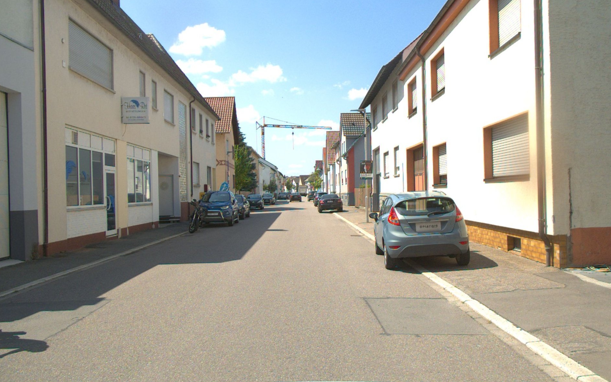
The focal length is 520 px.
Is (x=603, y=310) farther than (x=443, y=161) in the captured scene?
No

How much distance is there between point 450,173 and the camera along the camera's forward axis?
1601cm

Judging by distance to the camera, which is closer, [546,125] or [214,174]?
[546,125]

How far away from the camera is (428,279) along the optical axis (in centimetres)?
927

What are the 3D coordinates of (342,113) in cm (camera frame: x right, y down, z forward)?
(396, -788, 5604)

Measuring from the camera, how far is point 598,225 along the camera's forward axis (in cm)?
924

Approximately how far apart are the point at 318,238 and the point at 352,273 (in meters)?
7.63

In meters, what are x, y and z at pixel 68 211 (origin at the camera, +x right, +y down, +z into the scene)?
(-6.48, 0.53, 14.37)

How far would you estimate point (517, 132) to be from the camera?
37.3ft

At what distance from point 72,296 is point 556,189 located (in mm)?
8326

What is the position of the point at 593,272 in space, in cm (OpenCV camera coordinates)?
(486, 132, 876)

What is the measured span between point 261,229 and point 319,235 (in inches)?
154

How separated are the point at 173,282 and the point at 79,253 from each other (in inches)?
240

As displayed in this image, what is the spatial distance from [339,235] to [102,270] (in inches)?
375

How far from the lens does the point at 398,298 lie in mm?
7660

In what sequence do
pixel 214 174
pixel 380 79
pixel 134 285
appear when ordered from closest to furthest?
pixel 134 285
pixel 380 79
pixel 214 174

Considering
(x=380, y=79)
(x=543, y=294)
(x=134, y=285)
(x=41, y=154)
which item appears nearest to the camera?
(x=543, y=294)

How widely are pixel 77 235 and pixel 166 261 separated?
4.41 metres

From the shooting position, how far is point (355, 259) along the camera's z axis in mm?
11821

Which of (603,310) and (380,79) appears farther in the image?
(380,79)

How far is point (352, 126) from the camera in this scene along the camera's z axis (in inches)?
2150

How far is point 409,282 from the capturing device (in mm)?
8988

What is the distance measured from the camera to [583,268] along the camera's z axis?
9009 mm
